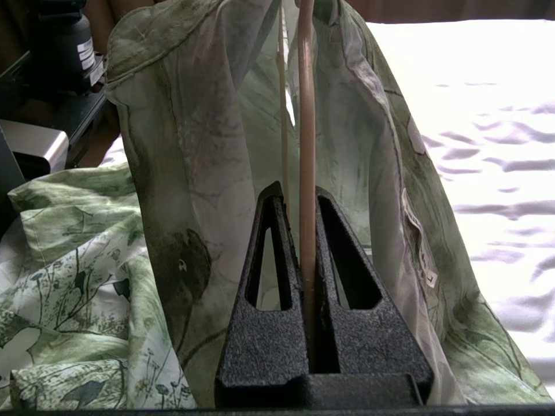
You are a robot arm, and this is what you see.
Does the surface at 486,95 sit beyond the 30 centimeters mark from the camera? Answer yes or no.
yes

Can you measure the surface at 476,78 to the surface at 143,285?
about 56 centimeters

Depth of the surface at 124,189 from the viewer?
about 40 centimeters

Need the farther of the surface at 476,78 and the surface at 516,159 from the camera.
the surface at 476,78

20 centimeters — is the surface at 40,214 closer than that to the camera? Answer yes or no.
no

